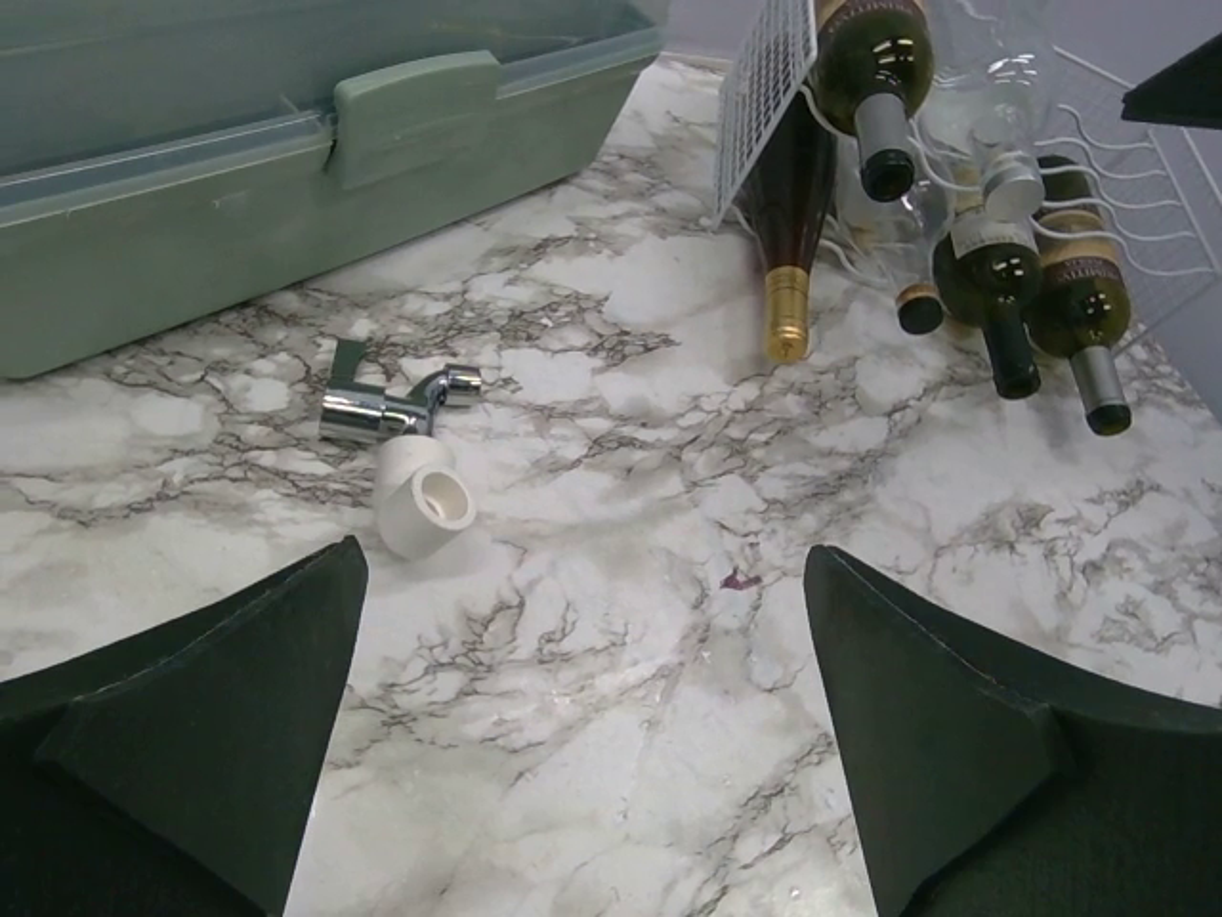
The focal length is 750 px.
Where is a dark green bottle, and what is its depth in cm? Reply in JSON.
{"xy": [875, 48], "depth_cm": 45.4}
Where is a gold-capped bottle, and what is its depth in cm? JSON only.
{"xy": [791, 182], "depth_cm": 54.4}
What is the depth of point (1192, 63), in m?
0.313
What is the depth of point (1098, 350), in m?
0.586
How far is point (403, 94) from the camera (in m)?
0.336
